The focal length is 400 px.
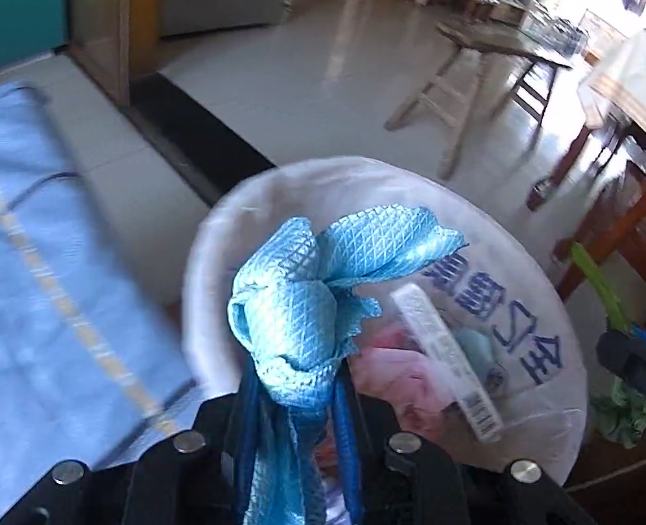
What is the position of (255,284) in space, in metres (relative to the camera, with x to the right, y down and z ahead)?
(-0.019, 0.006, 0.114)

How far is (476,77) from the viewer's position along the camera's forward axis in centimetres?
102.7

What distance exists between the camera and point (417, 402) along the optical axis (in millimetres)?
284

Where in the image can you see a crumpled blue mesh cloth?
(292, 299)

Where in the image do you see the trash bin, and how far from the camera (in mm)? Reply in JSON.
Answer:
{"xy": [220, 221], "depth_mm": 223}

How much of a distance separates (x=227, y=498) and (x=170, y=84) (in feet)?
4.642

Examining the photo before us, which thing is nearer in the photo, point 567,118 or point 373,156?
point 373,156

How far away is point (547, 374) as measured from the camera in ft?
0.872

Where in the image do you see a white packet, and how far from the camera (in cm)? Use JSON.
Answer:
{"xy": [446, 350], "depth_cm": 28.1}

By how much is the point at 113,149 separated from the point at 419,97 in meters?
0.943

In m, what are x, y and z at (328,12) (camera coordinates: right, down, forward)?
(0.064, -1.638, 2.255)

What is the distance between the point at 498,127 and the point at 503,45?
0.739 metres

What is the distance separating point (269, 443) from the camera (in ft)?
0.324

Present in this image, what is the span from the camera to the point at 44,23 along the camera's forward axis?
1069mm

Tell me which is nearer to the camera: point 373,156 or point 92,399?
point 92,399

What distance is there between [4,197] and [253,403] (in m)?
0.220

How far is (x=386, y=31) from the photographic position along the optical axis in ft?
7.424

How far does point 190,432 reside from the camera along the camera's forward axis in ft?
0.255

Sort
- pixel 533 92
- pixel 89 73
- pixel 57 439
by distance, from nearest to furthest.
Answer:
pixel 57 439 → pixel 89 73 → pixel 533 92

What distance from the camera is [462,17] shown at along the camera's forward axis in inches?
132.01
